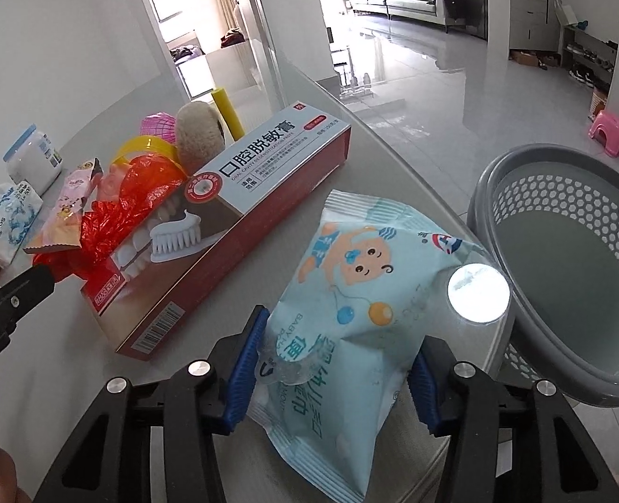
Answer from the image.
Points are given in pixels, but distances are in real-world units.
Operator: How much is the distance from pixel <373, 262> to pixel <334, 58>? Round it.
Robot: 326 centimeters.
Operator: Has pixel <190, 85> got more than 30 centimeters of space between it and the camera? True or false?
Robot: True.
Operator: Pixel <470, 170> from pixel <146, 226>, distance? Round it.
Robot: 144 centimeters.
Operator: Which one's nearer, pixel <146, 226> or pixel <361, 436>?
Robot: Pixel <361, 436>.
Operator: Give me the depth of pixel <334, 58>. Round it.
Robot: 260 centimeters.
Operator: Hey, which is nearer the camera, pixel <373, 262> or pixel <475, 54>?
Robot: Pixel <373, 262>.
